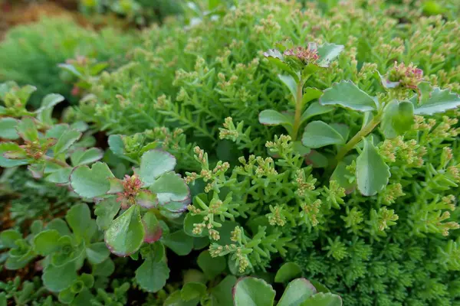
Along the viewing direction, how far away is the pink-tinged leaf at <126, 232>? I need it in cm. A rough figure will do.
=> 25
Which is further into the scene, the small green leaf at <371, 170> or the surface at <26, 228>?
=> surface at <26, 228>
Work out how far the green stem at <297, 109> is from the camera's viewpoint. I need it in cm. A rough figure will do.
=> 27
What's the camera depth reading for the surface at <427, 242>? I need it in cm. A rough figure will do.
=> 29
